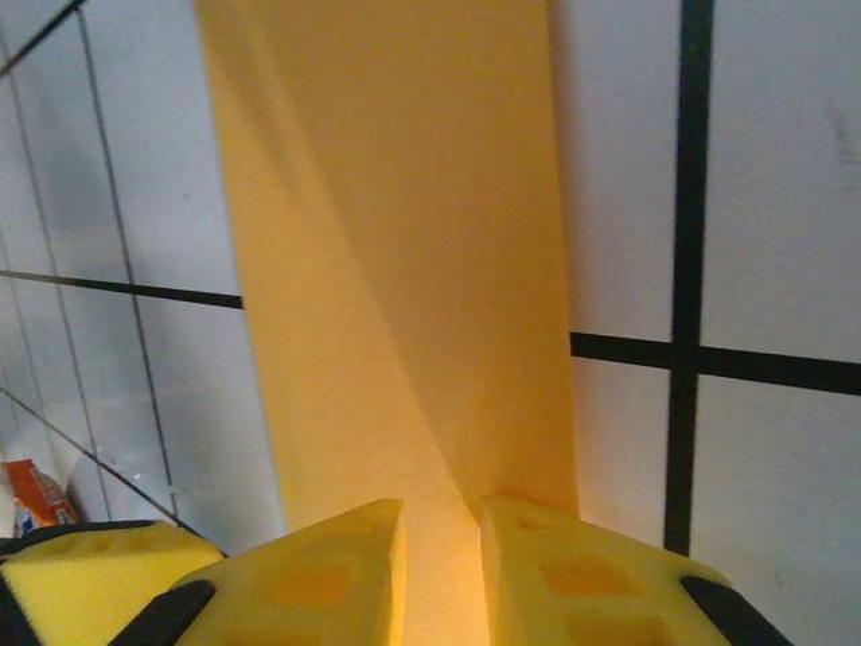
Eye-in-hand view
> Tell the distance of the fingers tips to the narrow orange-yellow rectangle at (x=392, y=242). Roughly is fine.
0.05 m
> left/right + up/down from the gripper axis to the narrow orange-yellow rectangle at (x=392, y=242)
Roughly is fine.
left 0.01 m; up 0.04 m
